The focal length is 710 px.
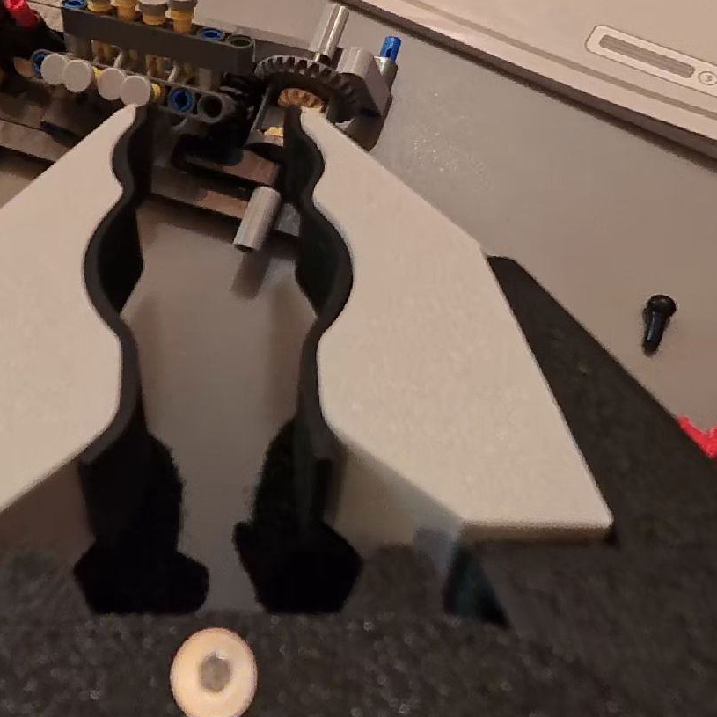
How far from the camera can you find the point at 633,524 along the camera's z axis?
0.074m

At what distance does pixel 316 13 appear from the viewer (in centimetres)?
19.8

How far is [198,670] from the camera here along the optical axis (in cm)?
5.7

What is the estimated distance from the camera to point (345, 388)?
8.0 cm

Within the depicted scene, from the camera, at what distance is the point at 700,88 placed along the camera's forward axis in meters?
0.191

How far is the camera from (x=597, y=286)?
0.597ft

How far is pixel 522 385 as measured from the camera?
0.274ft

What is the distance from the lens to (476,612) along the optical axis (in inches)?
2.89

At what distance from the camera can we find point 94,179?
101 mm
